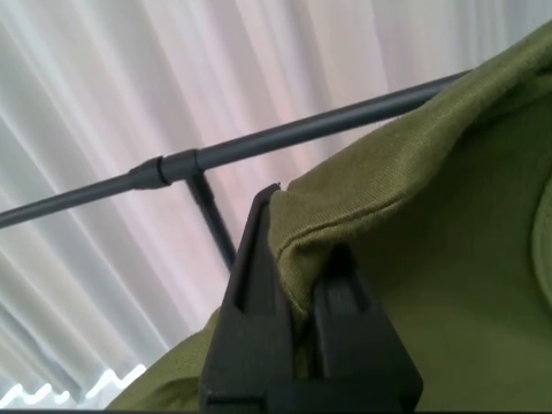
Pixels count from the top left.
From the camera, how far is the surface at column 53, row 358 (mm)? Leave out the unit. 1528
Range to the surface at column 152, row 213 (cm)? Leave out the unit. 117.6
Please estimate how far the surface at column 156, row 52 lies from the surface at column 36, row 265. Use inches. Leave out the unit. 35.5
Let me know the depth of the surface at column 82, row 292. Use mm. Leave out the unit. 1333
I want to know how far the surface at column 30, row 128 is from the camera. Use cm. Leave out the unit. 98.0
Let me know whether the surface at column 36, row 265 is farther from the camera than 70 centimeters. Yes
